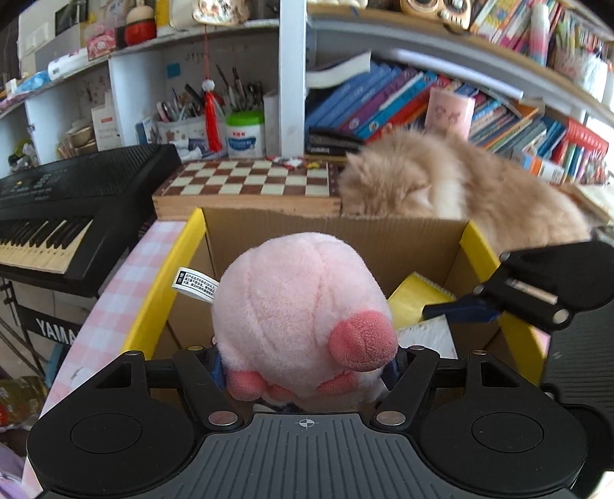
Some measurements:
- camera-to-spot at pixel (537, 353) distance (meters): 0.123
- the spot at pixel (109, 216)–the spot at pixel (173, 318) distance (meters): 0.319
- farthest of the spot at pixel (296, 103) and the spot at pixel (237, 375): spot at pixel (296, 103)
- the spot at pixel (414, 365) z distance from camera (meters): 0.083
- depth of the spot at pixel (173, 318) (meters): 0.174
